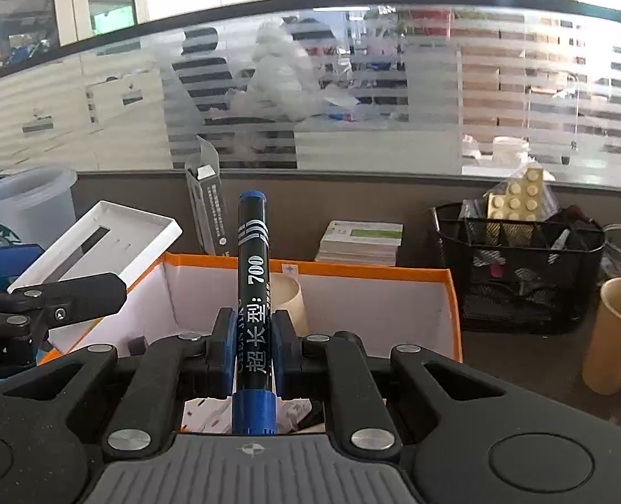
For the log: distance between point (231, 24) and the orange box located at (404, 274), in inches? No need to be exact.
About 14 inches
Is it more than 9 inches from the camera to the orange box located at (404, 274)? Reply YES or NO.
YES
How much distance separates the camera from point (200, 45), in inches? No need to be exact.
About 18 inches
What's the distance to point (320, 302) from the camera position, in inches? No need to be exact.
About 15 inches
